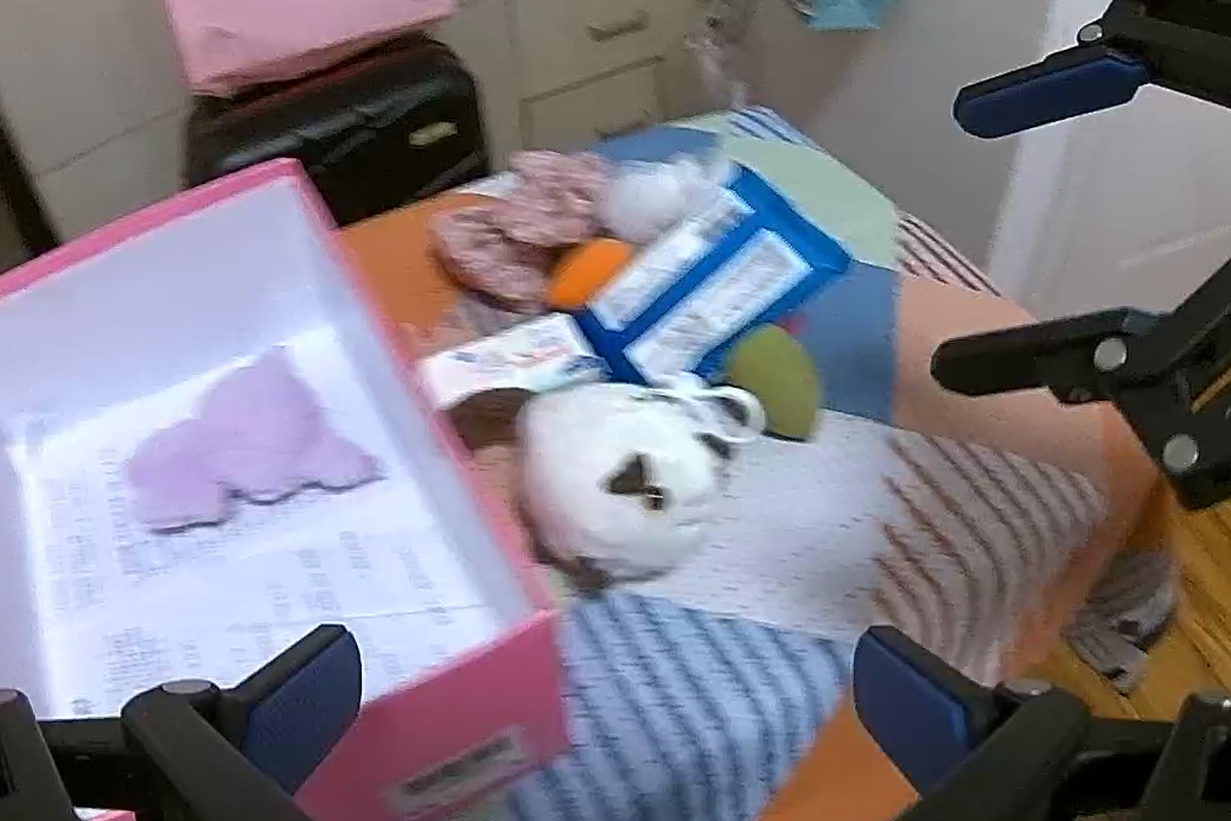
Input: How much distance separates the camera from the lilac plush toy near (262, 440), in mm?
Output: approximately 377 millimeters
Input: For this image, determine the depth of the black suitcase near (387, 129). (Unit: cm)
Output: approximately 93.6 centimeters
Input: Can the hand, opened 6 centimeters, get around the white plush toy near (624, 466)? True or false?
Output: false
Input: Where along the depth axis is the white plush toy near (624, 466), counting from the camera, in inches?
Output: approximately 12.8 inches
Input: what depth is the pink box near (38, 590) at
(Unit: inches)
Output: approximately 14.2 inches
